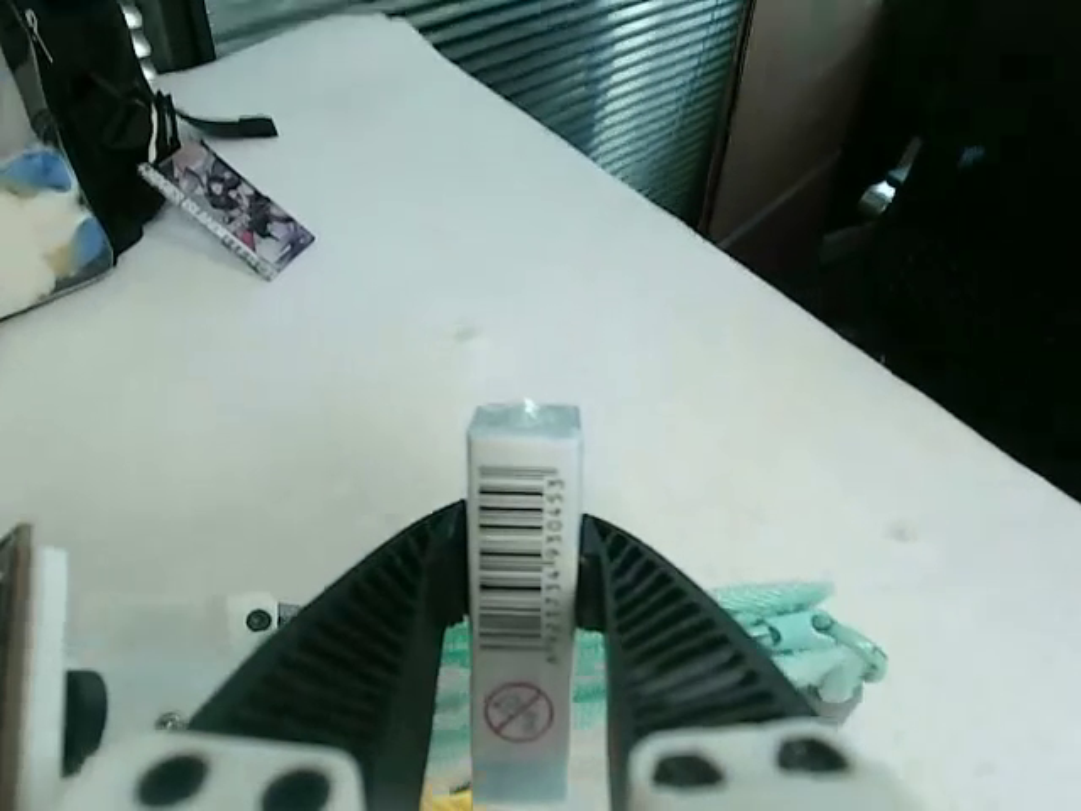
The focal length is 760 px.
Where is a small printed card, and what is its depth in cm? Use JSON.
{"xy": [228, 206], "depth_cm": 47.3}
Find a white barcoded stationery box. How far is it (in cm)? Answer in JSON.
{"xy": [526, 560], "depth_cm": 12.5}
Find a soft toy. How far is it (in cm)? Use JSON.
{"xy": [43, 237], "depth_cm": 40.8}
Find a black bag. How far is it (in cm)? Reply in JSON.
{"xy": [102, 119], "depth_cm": 42.1}
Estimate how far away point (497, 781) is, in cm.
14.0
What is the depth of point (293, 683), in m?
0.090
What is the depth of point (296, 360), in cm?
43.8
